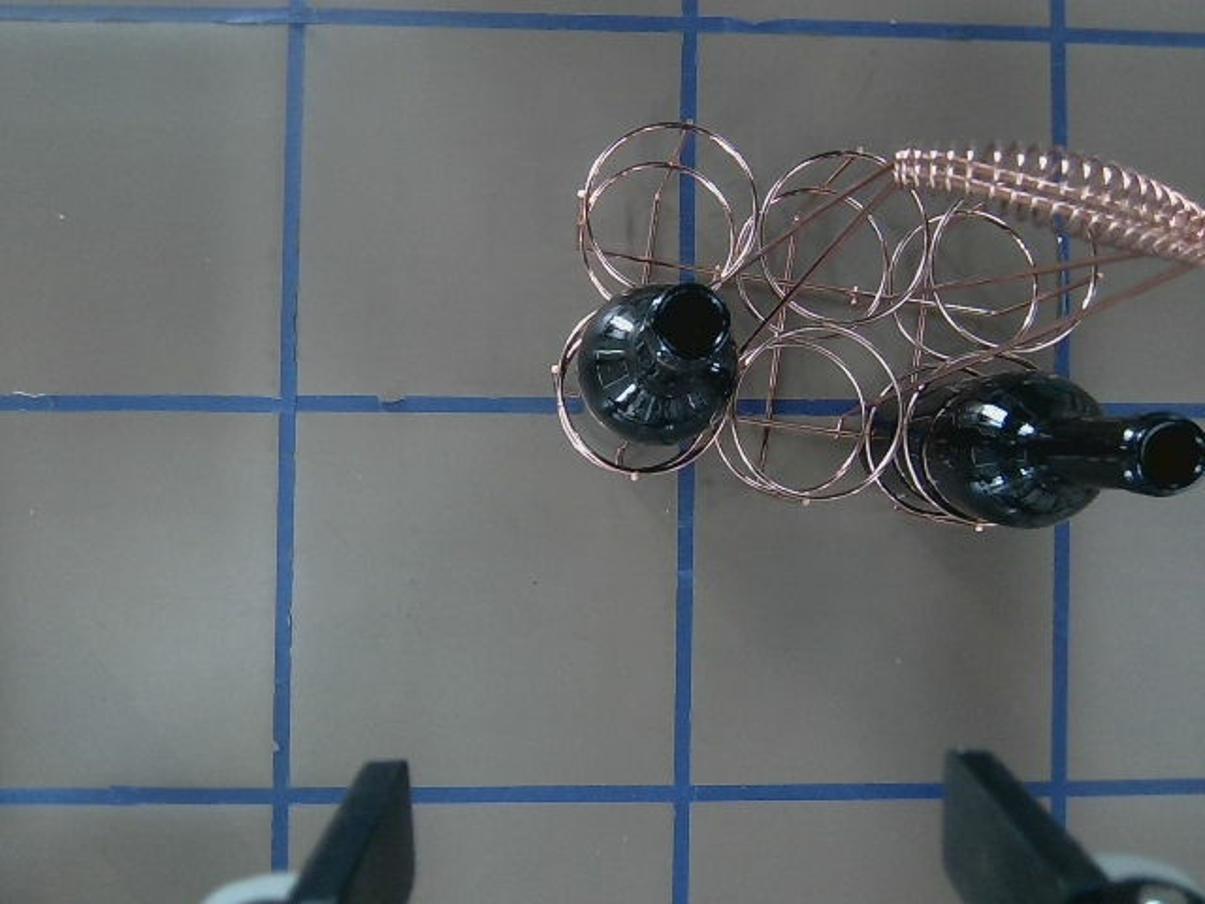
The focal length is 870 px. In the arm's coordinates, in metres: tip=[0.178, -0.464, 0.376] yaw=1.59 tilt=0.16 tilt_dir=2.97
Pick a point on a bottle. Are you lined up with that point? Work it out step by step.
Bottle: at (659, 349)
Going straight down, the gripper lands at: (611, 585)
Error right in the image ≈ 0.010 m
Error up in the image ≈ 0.101 m
Image right, in the arm's axes = (cos(yaw), sin(yaw)) = (cos(1.59), sin(1.59)) = (-0.019, 1.000)
Image up, in the arm's axes = (-sin(yaw), cos(yaw)) = (-1.000, -0.019)
Move = error right * image right + error up * image up = 0.010 * (-0.019, 1.000) + 0.101 * (-1.000, -0.019) = (-0.101, 0.008) m
New position = tip + move = (0.178, -0.464) + (-0.101, 0.008) = (0.077, -0.456) m
Length of the move = sqrt((-0.101)^2 + 0.008^2) = 0.101 m
Lined up (within 0.02 m)? 0.101 >= 0.02, so no
